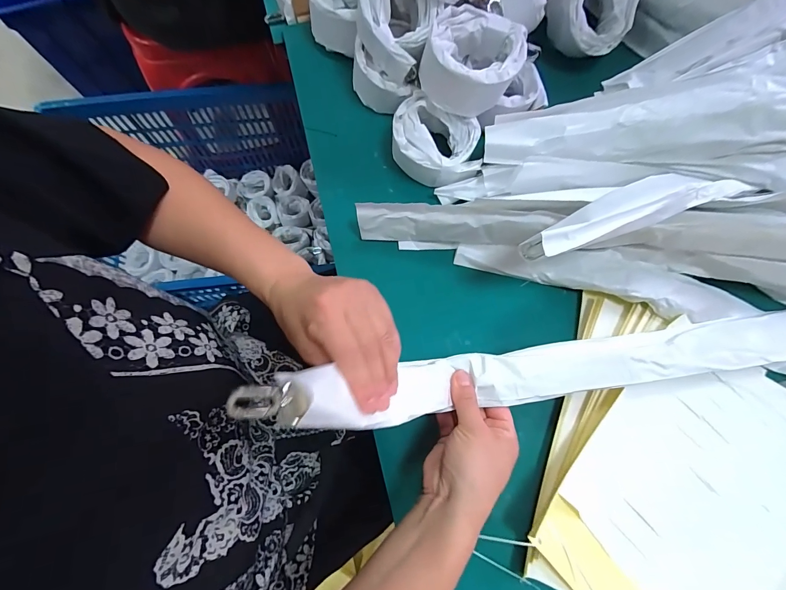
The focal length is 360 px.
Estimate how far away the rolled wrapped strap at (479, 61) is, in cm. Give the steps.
Edges: (489, 13), (454, 114)
True size ≈ 11.0 cm
Apparent size = √((489 − 454)² + (114 − 13)²) = 107 px
Distance = focal length × true size / apparent size = 360 × 11.0 / 107 = 37.0 cm
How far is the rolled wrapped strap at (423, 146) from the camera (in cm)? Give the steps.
Edges: (421, 91), (422, 184)
True size ≈ 10.6 cm
Apparent size = √((422 − 421)² + (184 − 91)²) = 93 px
Distance = focal length × true size / apparent size = 360 × 10.6 / 93 = 41.0 cm
